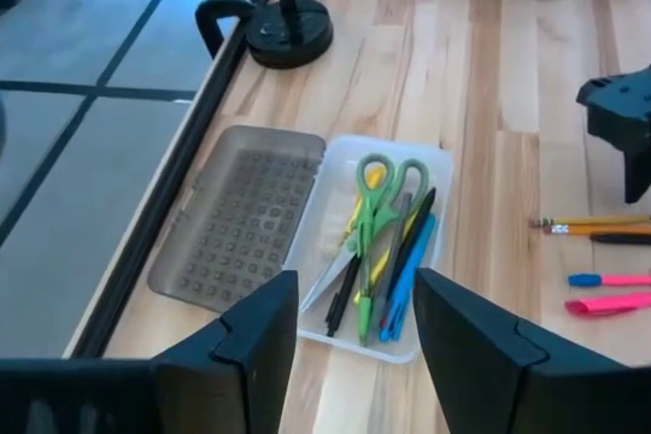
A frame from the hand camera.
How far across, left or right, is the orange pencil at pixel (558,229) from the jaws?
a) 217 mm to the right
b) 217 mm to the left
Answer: a) 217 mm to the right
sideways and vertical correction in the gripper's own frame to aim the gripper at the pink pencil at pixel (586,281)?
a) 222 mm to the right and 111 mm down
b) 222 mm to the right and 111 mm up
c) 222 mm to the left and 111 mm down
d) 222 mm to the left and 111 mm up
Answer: a) 222 mm to the right and 111 mm down
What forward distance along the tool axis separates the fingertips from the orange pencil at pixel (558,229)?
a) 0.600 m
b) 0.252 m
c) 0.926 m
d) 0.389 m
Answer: b) 0.252 m
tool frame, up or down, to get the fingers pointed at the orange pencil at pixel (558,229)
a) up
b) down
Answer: b) down
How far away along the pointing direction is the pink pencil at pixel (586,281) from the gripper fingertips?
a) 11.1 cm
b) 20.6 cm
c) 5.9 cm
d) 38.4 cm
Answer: b) 20.6 cm
